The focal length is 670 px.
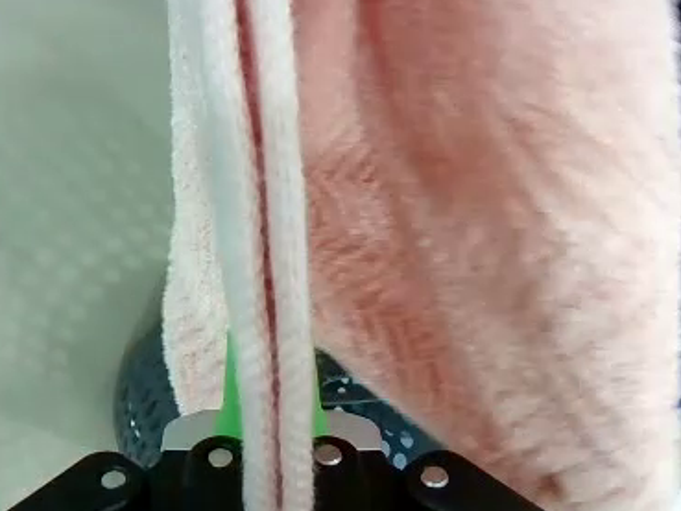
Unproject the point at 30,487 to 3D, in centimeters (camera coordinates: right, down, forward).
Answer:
(-26.3, 20.9, 51.4)

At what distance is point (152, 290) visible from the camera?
51.8 cm

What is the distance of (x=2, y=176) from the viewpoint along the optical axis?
1.411 ft

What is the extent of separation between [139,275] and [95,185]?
8.3 cm

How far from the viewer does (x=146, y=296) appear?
0.517 metres

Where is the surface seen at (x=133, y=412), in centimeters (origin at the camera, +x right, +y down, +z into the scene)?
(-15.4, 12.1, 48.0)

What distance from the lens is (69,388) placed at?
50.6cm

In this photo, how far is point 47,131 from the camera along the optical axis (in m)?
0.438

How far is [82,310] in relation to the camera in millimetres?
492

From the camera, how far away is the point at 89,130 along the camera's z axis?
454 mm

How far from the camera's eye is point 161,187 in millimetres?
496

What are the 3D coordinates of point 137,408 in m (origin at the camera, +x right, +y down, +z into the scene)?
(-0.149, 0.117, 0.474)

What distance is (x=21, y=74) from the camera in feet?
1.362

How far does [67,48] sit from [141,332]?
0.234 m
